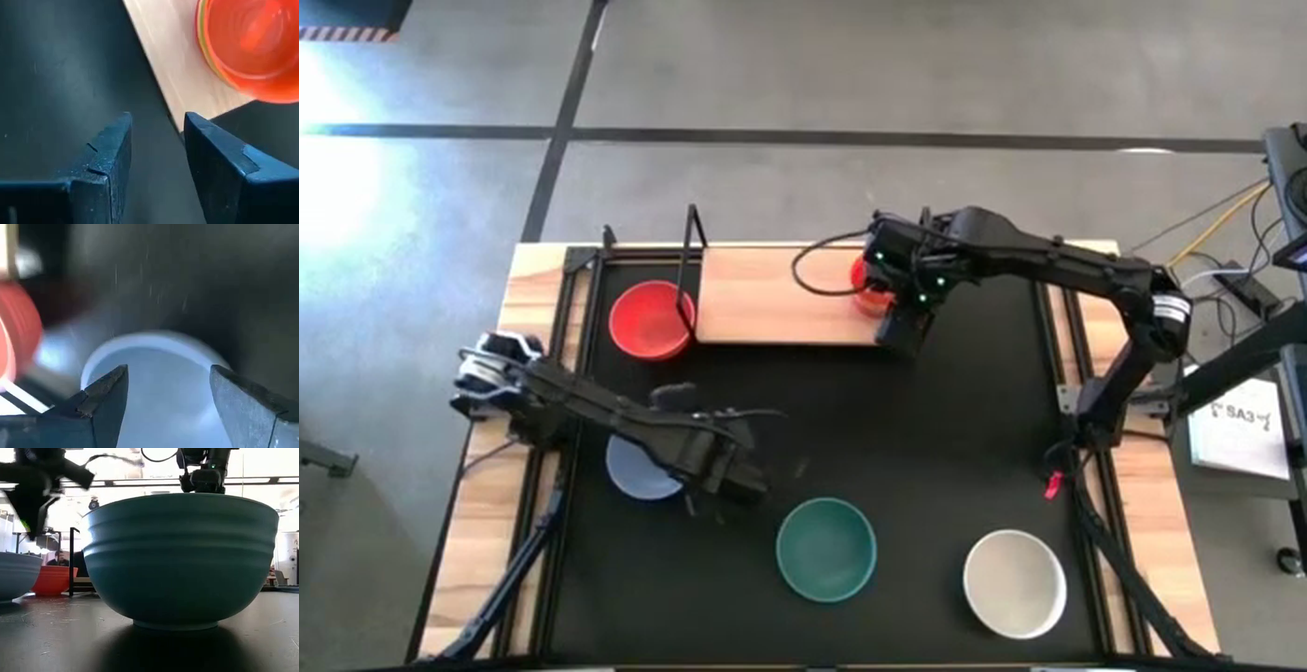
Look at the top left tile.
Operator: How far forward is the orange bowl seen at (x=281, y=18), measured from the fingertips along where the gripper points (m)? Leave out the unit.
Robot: 0.134
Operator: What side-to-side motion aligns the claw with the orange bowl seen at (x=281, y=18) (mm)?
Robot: right: 115
